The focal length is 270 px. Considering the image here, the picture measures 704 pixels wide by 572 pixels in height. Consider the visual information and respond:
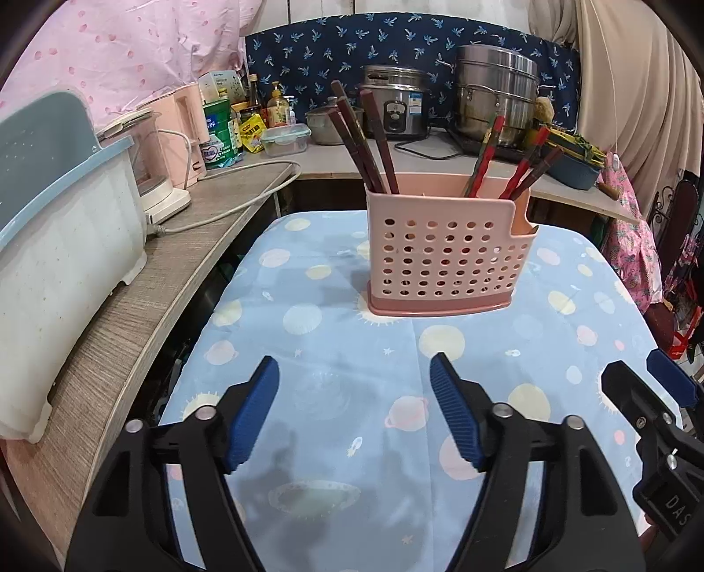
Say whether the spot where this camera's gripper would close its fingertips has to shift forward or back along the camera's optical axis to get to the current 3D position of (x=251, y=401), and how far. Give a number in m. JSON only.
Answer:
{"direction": "back", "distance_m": 0.051}

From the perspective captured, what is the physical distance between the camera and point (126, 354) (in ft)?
0.644

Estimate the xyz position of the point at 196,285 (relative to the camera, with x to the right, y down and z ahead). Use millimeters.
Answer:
(-189, 0, 288)

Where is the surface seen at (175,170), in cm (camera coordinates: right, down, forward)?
(-40.9, -26.5, 48.4)

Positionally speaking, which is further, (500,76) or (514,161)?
(514,161)

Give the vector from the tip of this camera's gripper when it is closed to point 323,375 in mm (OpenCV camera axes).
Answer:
(-29, 55, 127)

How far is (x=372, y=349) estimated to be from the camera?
0.278 metres

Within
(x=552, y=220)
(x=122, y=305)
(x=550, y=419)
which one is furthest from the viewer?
(x=552, y=220)

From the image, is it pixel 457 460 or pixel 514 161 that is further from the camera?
pixel 514 161

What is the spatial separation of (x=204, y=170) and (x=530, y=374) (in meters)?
0.759

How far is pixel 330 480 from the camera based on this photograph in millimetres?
180

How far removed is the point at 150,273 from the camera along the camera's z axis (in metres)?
0.291

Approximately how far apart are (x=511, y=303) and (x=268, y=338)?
30.4 centimetres

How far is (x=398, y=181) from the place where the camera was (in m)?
0.265

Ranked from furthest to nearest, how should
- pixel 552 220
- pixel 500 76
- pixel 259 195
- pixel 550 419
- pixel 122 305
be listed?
pixel 552 220
pixel 500 76
pixel 259 195
pixel 122 305
pixel 550 419

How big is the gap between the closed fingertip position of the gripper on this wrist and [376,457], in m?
0.129

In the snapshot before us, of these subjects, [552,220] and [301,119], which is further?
[301,119]

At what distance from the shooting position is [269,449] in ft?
0.657

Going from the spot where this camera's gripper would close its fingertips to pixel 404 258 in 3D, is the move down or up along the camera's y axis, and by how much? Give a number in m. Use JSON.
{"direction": "up", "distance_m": 0.061}

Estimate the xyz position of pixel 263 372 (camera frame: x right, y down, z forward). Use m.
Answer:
(-0.034, 0.033, 0.095)

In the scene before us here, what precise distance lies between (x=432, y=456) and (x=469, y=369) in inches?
3.87

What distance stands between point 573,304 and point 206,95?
1.214m

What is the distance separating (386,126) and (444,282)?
2.252 ft

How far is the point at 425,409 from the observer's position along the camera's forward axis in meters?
0.224

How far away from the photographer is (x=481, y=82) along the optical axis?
545mm

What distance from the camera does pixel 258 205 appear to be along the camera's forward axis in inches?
17.07

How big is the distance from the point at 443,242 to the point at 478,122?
67.0cm
